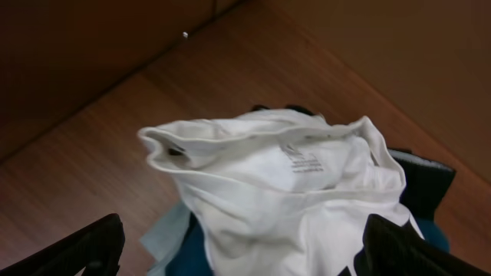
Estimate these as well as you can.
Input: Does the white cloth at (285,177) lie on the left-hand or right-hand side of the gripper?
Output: right
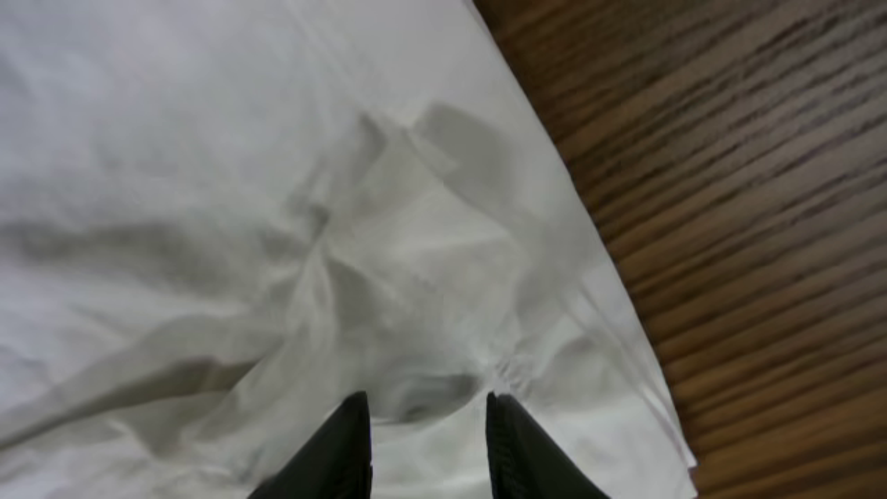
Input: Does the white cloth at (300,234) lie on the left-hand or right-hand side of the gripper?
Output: left
